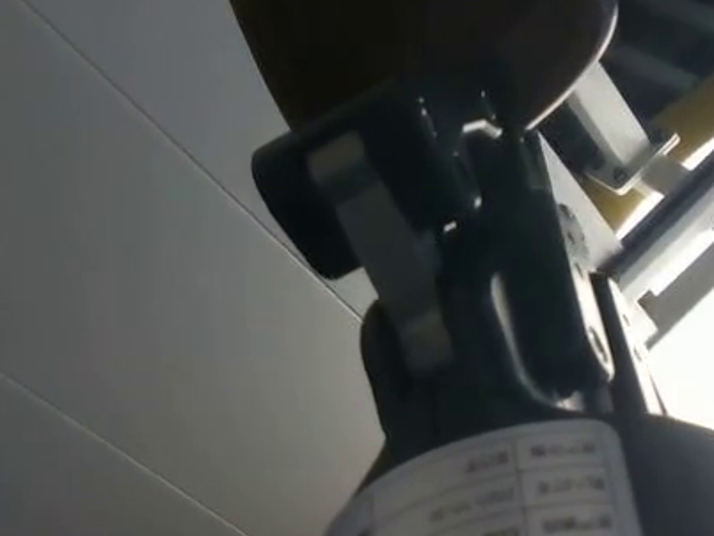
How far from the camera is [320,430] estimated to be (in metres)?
1.77

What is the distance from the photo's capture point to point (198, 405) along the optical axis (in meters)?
1.64

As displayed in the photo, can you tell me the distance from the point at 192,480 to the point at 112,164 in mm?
555

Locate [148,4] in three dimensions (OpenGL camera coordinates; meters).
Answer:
(-0.260, 0.329, -1.345)

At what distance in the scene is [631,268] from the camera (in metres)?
1.68

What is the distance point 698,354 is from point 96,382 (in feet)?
3.02

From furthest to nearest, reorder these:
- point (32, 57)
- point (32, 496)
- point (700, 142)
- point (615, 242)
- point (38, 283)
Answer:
1. point (700, 142)
2. point (615, 242)
3. point (32, 496)
4. point (38, 283)
5. point (32, 57)

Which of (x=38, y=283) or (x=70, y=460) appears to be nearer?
(x=38, y=283)

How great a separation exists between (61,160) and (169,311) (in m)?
0.28

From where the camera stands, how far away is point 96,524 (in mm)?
1649

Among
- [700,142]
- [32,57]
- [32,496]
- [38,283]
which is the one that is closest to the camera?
[32,57]

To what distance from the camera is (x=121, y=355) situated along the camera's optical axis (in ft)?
5.08

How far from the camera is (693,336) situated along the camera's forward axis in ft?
5.58

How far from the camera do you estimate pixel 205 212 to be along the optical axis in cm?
150.2

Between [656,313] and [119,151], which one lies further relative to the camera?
[656,313]

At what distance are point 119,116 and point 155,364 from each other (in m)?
0.39

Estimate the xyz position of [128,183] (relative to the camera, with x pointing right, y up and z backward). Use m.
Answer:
(-0.304, 0.112, -1.433)

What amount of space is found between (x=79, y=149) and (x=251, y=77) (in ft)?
0.82

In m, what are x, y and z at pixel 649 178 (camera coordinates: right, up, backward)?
(0.490, 0.151, -1.827)

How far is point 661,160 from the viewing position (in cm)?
182.6

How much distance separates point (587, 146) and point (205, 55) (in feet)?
2.57

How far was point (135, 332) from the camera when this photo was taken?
60.61 inches
